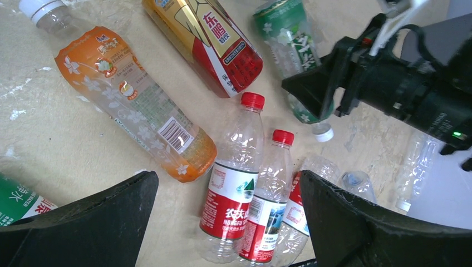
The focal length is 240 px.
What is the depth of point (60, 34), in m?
0.235
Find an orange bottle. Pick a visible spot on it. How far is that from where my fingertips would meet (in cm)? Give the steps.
Where the fingertips would meet: at (227, 174), depth ≈ 14.8 cm
Orange bottle: at (133, 100), depth ≈ 22.7 cm
Ahead = object depth − fingertip depth = 22.7 − 14.8 = 7.9 cm
Right of the fingertips ≈ -9.3 cm
Down from the fingertips ≈ -5.8 cm
Total distance = √(ahead² + right² + down²) = √(7.9² + (-9.3)² + (-5.8)²) = 13.5 cm
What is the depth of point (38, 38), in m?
0.230
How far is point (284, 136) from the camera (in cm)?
35.7
